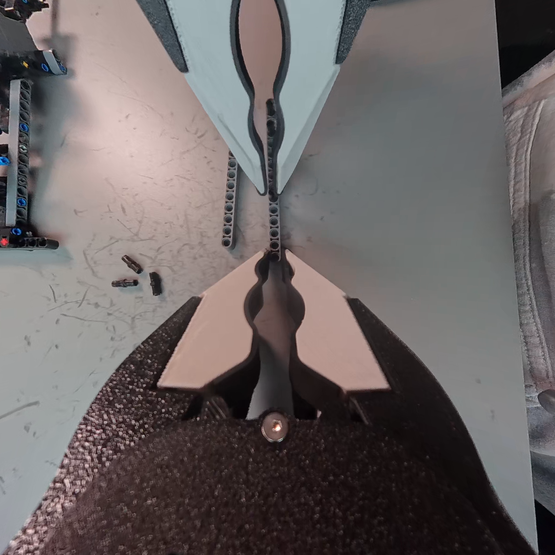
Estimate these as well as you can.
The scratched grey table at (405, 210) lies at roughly 15.1 cm from the camera.
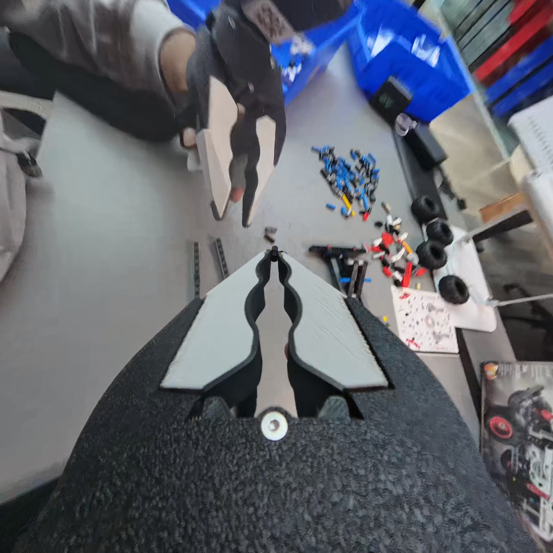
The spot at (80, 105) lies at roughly 26.0 cm from the camera.
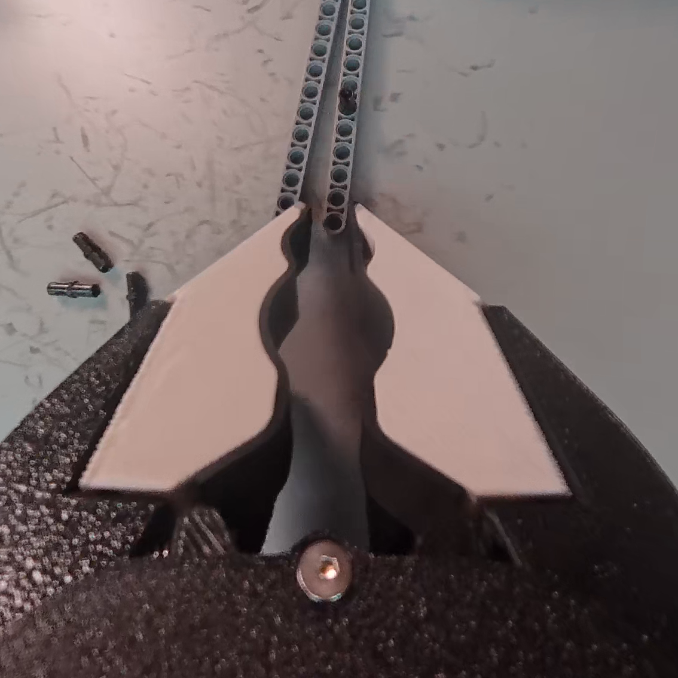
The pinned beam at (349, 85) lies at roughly 15.5 cm from the camera.
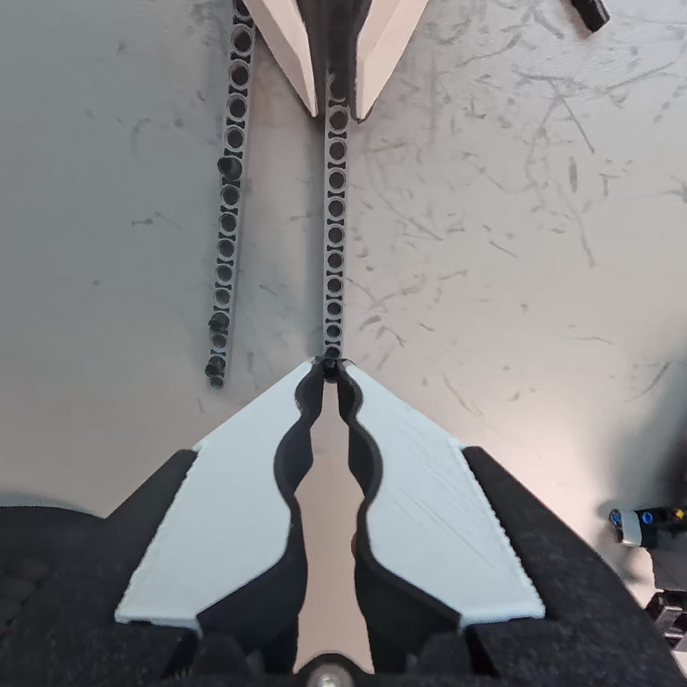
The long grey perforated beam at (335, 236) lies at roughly 15.5 cm from the camera.
